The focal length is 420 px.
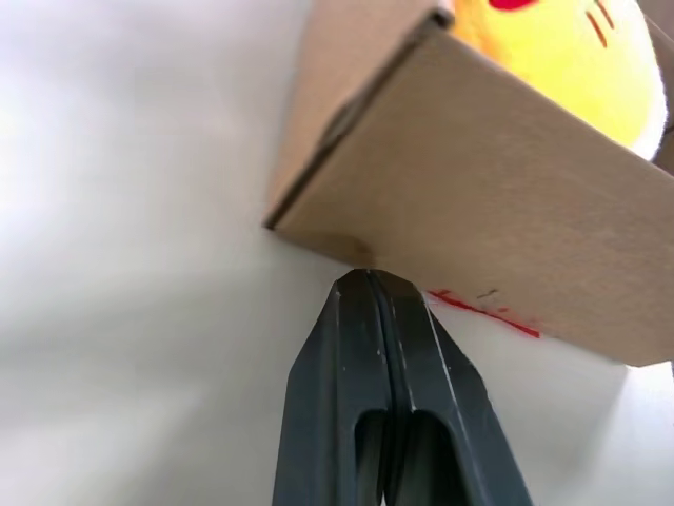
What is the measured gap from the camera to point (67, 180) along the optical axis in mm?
80

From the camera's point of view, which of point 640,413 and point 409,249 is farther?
point 640,413

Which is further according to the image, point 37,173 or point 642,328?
point 642,328

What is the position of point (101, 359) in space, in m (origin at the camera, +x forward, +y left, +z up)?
(0.072, 0.041, -0.019)

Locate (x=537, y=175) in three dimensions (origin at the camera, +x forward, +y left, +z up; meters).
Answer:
(0.066, -0.032, 0.013)

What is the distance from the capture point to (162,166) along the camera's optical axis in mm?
88

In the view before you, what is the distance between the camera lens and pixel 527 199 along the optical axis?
0.07 meters

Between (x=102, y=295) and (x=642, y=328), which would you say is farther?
(x=642, y=328)

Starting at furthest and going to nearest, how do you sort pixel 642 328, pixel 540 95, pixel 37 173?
pixel 642 328, pixel 37 173, pixel 540 95

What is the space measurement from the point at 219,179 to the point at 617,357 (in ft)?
0.47

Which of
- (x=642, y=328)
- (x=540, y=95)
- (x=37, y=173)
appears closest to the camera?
(x=540, y=95)

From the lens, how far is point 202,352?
78 mm

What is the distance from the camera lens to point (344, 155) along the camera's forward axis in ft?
0.22

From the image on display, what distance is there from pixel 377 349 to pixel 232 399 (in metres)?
0.03

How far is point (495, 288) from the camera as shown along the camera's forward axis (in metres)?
0.10

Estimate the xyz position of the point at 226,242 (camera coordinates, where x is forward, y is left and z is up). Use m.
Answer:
(0.088, 0.023, 0.002)

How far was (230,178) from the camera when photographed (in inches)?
3.72

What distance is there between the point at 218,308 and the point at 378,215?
3.6cm

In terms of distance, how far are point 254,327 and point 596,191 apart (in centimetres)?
6.7

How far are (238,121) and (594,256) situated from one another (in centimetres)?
8.5

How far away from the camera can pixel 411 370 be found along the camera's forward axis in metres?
0.06

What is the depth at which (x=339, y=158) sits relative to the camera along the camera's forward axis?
0.220 feet

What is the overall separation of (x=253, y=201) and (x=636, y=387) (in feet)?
0.48
